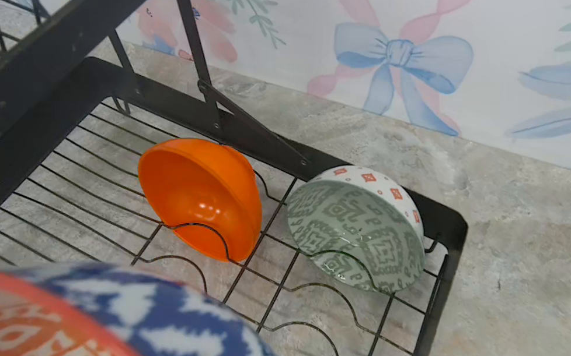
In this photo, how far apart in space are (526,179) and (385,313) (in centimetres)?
23.1

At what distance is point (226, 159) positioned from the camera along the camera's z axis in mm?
307

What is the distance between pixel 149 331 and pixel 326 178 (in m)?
0.23

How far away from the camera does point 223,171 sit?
0.30 metres

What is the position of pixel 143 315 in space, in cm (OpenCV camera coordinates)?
(-2.3, 2.1, 6.5)

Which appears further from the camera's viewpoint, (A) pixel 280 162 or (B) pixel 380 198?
(A) pixel 280 162

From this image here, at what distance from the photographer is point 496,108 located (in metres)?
0.41

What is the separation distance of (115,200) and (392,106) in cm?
31.9

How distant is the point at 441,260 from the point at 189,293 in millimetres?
315

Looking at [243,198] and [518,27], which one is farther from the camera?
[518,27]

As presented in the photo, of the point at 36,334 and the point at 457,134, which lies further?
the point at 457,134

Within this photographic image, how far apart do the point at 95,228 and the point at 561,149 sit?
19.42 inches

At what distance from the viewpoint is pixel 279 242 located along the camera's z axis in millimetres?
361

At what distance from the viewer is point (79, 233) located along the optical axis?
15.77 inches

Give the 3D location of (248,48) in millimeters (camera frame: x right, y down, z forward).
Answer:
(-42, -142, 494)

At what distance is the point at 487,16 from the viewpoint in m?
0.35

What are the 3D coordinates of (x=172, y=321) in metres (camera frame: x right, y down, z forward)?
(-0.019, 0.023, 0.067)

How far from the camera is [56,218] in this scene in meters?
0.41

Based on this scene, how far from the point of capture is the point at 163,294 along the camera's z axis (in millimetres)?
75

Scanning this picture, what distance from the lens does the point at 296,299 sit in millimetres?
343

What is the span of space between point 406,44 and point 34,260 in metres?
0.41

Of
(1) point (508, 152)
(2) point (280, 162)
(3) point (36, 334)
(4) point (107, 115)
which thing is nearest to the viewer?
(3) point (36, 334)

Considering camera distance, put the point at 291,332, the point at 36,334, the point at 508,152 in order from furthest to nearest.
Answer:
the point at 508,152
the point at 291,332
the point at 36,334
